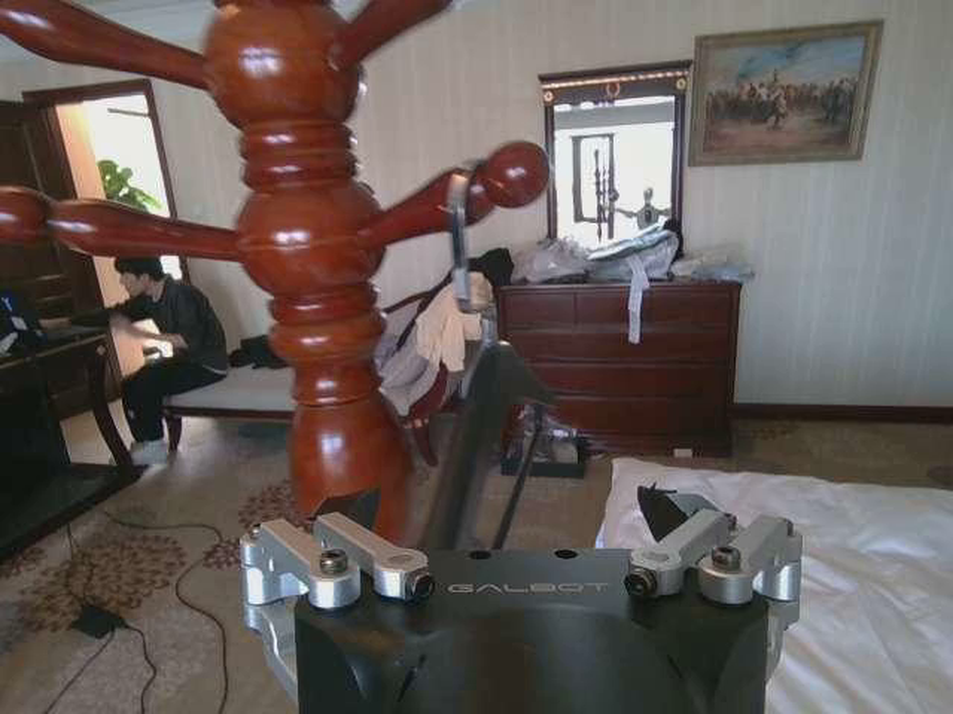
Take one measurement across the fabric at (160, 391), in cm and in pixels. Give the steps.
Real size ≈ 45.6 cm
Edge pixels: (128, 424), (192, 361)
Size in the image = √((192 − 128)² + (424 − 361)²) = 90 px
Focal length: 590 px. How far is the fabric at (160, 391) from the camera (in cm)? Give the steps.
Depth = focal length × real size ÷ size in the image = 590 × 45.6 ÷ 90 = 298.9 cm
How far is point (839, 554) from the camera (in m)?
1.186
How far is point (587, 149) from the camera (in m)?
3.090
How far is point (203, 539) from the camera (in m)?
2.489
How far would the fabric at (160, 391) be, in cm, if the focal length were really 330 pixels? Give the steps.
Depth = focal length × real size ÷ size in the image = 330 × 45.6 ÷ 90 = 167.2 cm
